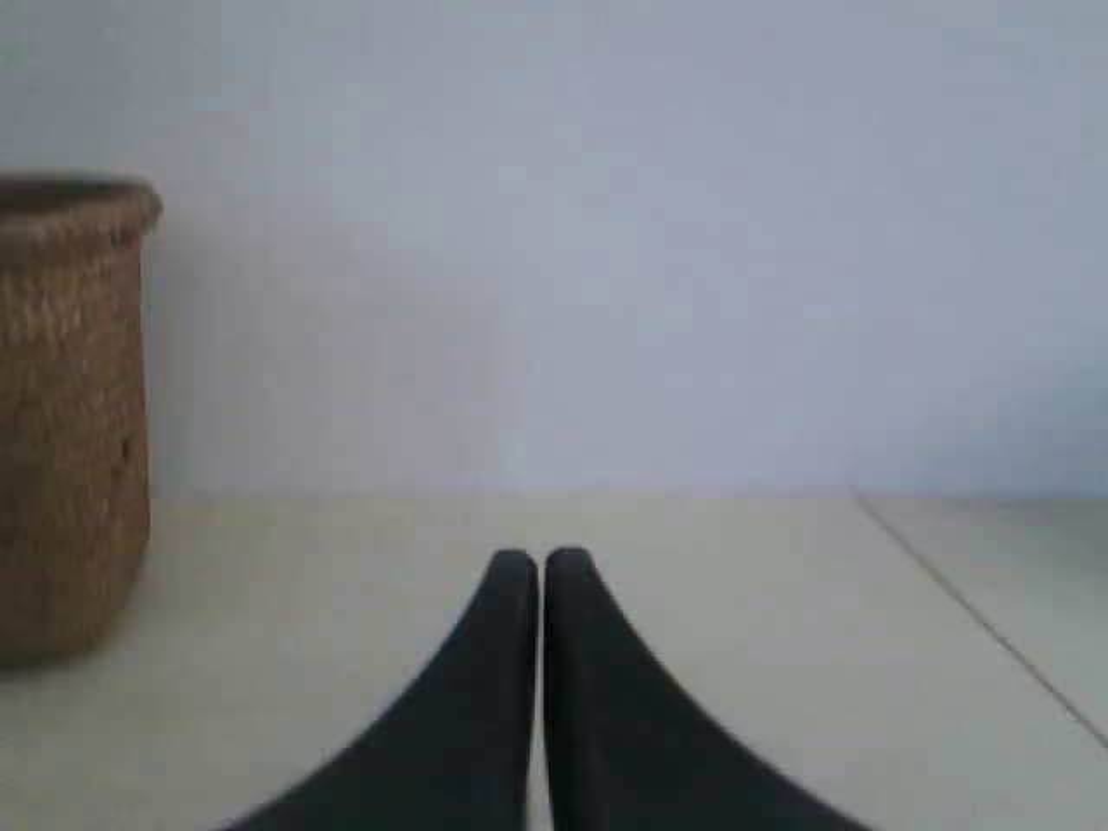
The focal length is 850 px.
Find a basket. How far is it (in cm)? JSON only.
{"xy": [70, 418], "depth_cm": 45.1}
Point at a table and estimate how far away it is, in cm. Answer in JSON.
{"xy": [968, 606], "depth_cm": 57.3}
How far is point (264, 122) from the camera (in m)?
0.587
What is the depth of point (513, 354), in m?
0.667
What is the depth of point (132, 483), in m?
0.508
